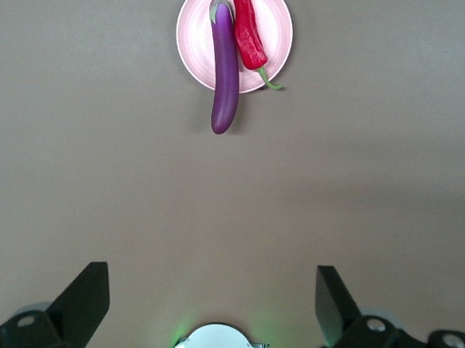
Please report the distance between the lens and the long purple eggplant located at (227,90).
About 22.7 in.
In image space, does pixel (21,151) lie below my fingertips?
No.
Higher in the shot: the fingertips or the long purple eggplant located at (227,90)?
The long purple eggplant located at (227,90).
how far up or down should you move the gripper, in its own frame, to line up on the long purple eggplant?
Up 5.0 in.
